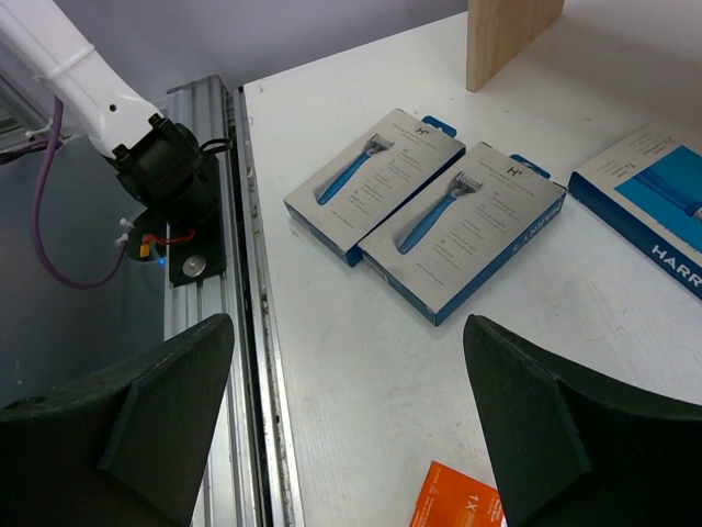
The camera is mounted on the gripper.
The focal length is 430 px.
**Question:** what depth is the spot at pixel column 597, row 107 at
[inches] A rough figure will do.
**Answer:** It's 20 inches away.

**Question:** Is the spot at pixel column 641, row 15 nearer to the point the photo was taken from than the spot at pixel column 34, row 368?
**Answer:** no

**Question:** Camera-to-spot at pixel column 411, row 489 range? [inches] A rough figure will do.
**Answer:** 14 inches from the camera.

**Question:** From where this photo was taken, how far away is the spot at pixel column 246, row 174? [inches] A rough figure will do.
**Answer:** Around 23 inches.

